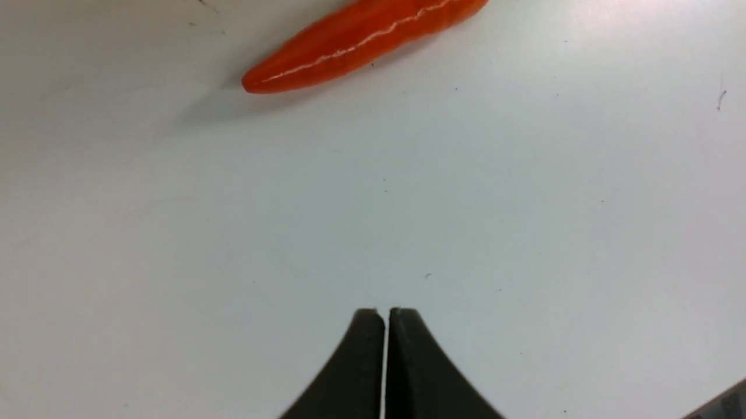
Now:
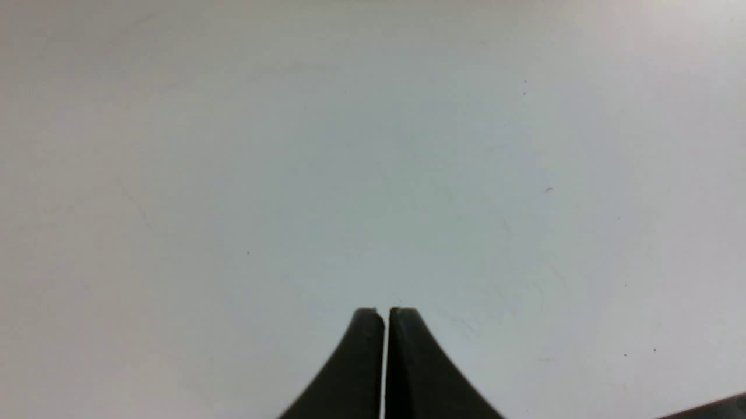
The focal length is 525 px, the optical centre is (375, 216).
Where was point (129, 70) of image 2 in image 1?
out of view
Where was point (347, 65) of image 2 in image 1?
[207, 194]
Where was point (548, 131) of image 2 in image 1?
[416, 223]
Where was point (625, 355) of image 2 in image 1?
out of view
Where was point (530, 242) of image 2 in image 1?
hidden
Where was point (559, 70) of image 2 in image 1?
[414, 166]
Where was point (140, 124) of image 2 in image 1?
out of view
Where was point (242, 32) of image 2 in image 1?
[92, 181]
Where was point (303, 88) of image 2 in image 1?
[165, 224]
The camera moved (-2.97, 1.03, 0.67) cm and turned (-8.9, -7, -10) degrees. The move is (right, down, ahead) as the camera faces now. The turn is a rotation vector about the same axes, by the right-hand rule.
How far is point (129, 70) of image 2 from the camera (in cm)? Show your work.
In image 1: out of view, so can't triangulate
Estimated depth: about 22.6 cm
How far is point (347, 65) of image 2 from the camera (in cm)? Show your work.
In image 1: (207, 194)
Lens distortion: small
With the camera's turn undone = (207, 194) rotated by (8.9, 7, 10) degrees = (286, 90)
Shift in x = 286 - 347 = -61 px
Pixels from centre = 286 - 375 = -89 px
Depth = (focal length * move right - pixels from centre * move ahead) / shift = (525 * (-2.97) - (-89) * 0.67) / (-61) = (-1559.25 - (-59.63)) / (-61) = -1499.62 / (-61) = 24.6 cm
